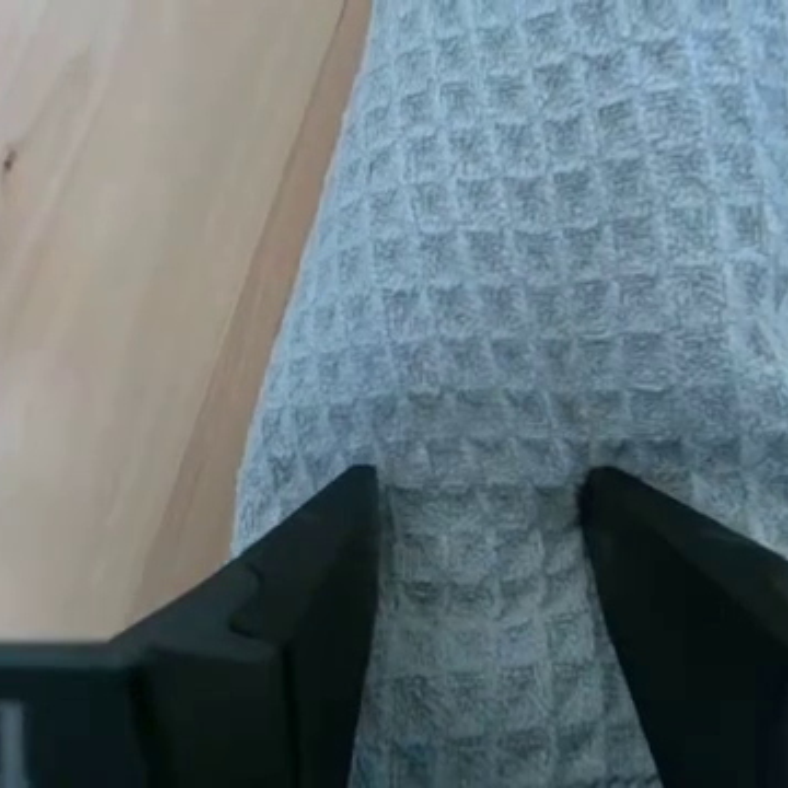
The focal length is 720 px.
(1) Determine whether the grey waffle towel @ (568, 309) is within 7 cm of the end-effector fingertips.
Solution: yes
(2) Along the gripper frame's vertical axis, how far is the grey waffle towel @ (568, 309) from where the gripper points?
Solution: up 3.0 cm
